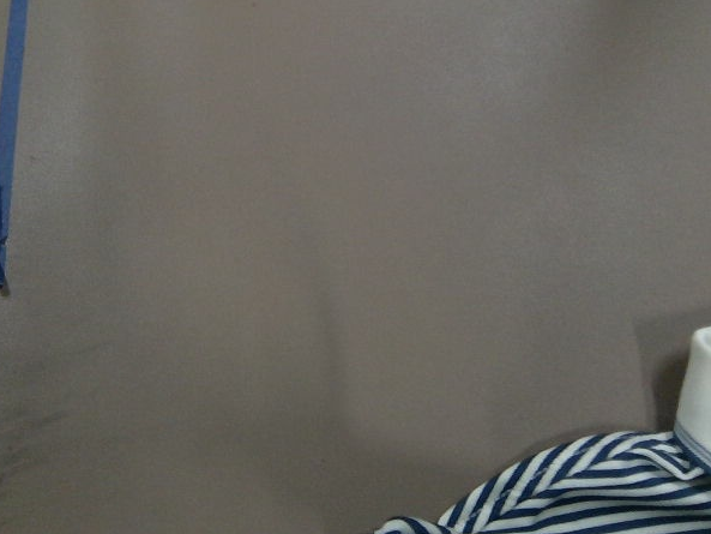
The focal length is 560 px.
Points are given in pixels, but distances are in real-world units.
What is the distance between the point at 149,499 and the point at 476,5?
0.271 m

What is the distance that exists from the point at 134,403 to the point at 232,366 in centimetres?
4.1

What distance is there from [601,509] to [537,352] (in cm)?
6.1

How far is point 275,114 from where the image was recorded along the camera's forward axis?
0.867 feet

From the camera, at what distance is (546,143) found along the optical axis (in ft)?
0.842

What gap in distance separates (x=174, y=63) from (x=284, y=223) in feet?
0.338

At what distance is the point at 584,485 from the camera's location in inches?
7.96

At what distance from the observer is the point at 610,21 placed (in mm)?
277

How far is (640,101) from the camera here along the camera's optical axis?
262 millimetres

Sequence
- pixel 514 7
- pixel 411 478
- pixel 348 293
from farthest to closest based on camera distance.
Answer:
pixel 514 7
pixel 348 293
pixel 411 478

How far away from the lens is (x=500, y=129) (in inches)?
10.23

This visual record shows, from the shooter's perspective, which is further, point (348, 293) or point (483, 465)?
point (348, 293)

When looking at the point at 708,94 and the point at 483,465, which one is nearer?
the point at 483,465

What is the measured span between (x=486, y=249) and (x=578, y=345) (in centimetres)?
5.4

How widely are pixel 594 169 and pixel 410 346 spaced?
11.6 centimetres

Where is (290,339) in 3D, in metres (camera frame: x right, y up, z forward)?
(-0.027, -0.030, 0.231)

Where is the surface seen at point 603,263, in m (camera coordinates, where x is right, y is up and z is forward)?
(0.106, 0.002, 0.238)

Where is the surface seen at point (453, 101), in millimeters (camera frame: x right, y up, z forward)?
(46, 78, 265)

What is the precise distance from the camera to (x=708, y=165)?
25.1cm

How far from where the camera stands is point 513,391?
223 mm

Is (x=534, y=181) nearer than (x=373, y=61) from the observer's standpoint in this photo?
Yes

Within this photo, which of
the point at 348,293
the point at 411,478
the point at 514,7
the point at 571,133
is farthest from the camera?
the point at 514,7

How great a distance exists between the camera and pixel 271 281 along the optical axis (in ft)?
0.785
